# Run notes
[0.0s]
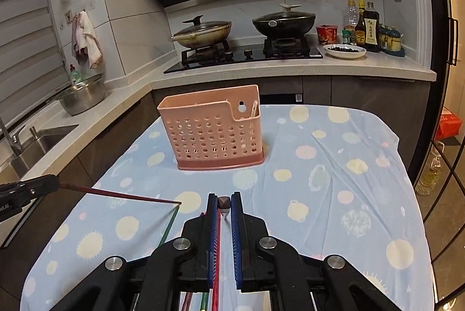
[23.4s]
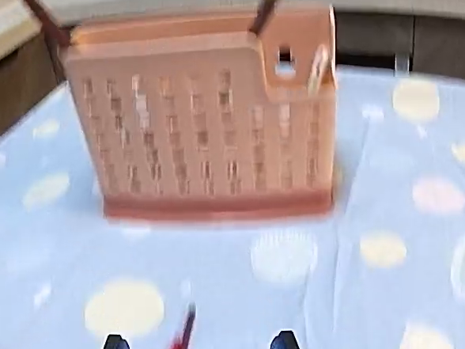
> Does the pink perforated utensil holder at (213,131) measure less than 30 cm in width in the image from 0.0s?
yes
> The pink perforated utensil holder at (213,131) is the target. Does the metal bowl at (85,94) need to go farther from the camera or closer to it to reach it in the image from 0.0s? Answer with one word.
closer
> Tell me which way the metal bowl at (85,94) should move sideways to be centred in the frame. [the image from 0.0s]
right
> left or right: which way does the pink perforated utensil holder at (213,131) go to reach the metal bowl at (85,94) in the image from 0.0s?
left
